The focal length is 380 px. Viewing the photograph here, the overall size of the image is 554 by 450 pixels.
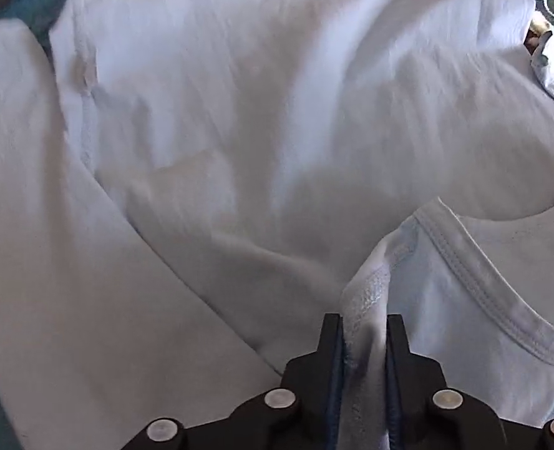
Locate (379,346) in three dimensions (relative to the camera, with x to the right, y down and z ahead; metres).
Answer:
(0.029, 0.036, 0.105)

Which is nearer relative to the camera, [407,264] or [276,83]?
[407,264]

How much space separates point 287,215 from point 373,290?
6.5 cm

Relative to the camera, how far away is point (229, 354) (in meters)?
0.157

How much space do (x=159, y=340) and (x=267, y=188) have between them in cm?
8.3

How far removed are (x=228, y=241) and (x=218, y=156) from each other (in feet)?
0.135

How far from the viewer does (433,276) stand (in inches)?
5.17

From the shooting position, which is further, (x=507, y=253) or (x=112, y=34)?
(x=112, y=34)

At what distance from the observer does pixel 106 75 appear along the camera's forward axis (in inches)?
7.28

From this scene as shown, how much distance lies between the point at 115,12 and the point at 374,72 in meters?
0.160

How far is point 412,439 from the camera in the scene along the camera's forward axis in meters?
0.067

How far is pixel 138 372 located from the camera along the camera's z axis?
0.148m

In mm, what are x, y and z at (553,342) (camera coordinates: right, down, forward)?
(109, 49, 120)

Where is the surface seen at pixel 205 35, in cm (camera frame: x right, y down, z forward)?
(-4.6, -10.9, 20.2)

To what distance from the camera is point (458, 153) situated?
191 mm

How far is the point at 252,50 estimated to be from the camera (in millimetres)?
204

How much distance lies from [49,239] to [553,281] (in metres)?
0.243

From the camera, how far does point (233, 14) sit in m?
0.210

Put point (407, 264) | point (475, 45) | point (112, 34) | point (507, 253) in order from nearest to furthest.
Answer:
point (407, 264) < point (507, 253) < point (112, 34) < point (475, 45)

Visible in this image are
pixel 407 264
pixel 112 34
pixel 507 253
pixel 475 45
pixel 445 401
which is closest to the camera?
pixel 445 401

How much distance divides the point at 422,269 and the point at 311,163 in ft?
0.246

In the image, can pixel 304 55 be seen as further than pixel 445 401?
Yes

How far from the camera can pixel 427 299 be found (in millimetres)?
132
